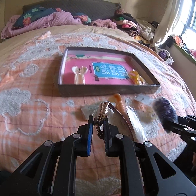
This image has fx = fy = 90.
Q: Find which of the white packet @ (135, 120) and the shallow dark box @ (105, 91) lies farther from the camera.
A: shallow dark box
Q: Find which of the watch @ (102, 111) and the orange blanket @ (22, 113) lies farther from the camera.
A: orange blanket
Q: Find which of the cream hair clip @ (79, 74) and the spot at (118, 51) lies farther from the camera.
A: spot at (118, 51)
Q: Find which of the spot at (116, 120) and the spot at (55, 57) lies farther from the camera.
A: spot at (55, 57)
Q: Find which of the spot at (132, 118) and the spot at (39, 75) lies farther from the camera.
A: spot at (39, 75)
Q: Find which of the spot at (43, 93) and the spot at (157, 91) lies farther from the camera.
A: spot at (157, 91)
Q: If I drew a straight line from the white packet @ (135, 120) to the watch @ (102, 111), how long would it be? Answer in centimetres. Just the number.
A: 11.4
